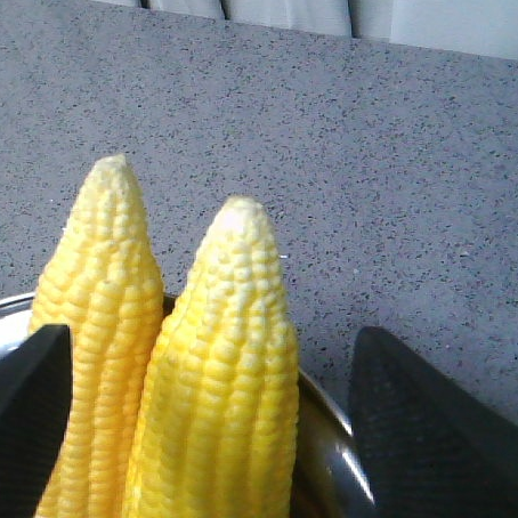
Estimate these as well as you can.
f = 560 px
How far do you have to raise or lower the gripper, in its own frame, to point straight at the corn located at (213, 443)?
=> down by 0.026m
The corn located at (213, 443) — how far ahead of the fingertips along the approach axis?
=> 0.006m
